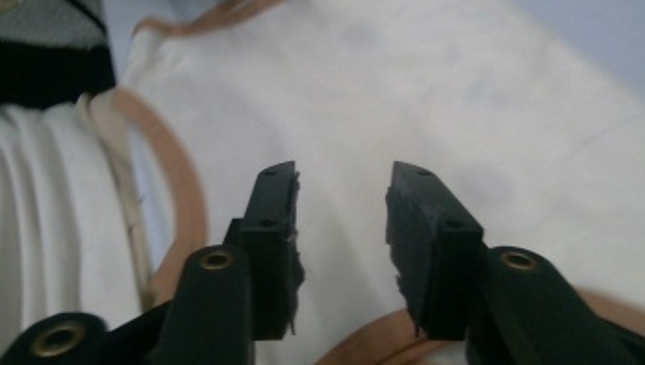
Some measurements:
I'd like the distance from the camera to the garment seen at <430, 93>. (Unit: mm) It's 204 millimeters away.
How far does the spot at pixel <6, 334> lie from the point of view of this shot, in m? About 0.160 meters from the camera.
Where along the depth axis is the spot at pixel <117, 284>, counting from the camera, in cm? Maybe 19.0 centimeters.
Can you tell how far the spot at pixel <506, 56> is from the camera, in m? Depth: 0.219 meters.
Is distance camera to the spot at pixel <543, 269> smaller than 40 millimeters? no
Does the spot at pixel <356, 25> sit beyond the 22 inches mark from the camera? no
